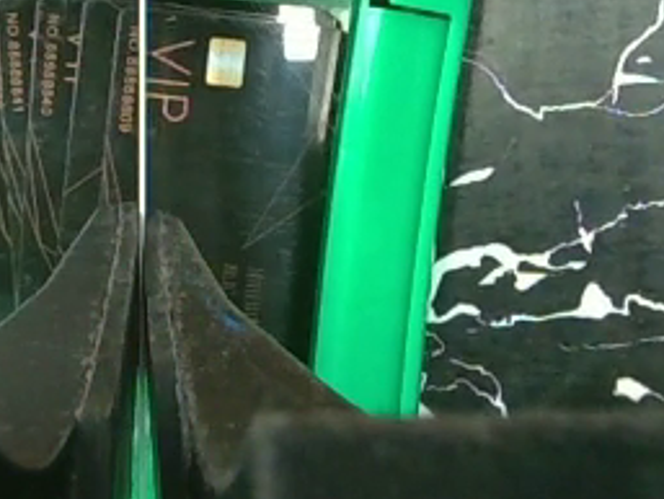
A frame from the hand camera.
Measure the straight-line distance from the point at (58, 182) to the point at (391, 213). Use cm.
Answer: about 8.5 cm
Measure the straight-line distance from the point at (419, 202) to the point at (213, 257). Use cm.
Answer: about 5.4 cm
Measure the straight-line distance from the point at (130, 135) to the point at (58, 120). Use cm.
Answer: about 2.0 cm
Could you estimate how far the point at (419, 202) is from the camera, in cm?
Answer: about 21.6 cm
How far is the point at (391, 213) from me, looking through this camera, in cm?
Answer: about 21.2 cm
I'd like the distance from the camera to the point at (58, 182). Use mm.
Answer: about 243 mm
